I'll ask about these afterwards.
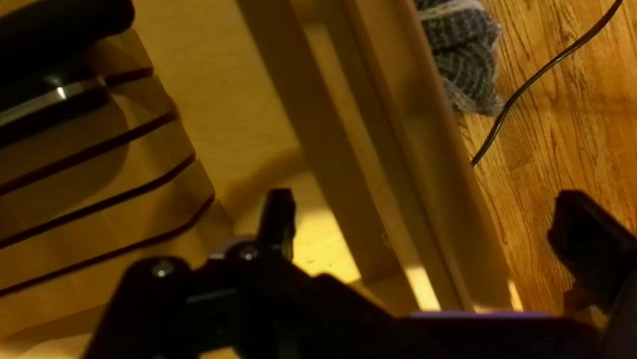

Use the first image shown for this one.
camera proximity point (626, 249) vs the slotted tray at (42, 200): Point (626, 249).
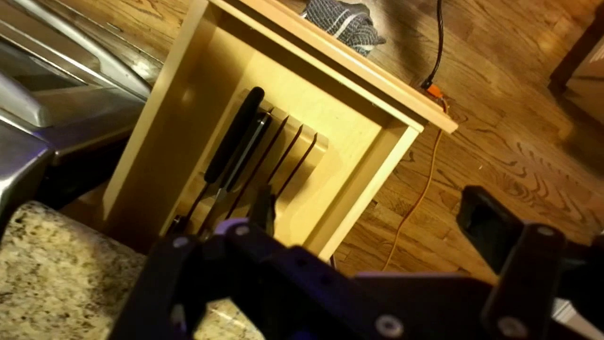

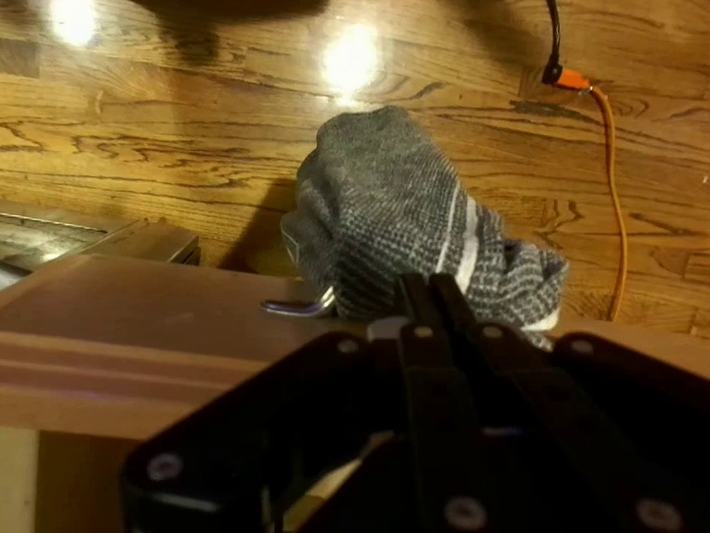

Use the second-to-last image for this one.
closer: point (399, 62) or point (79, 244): Point (79, 244).
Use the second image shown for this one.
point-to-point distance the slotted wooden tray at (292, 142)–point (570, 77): 124.3 centimetres.
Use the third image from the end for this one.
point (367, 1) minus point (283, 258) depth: 2.5 centimetres.
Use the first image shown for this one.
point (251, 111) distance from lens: 24.5 centimetres.
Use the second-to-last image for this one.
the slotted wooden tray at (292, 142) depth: 44.0 centimetres.
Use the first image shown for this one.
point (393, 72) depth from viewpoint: 14.9 centimetres.
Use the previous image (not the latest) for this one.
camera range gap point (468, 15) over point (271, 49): 70.8 centimetres.
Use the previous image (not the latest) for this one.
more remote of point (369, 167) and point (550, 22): Point (550, 22).
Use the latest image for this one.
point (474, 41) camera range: 100.2 centimetres.
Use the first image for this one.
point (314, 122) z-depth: 24.6 centimetres.
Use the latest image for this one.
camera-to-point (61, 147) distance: 95.2 centimetres.
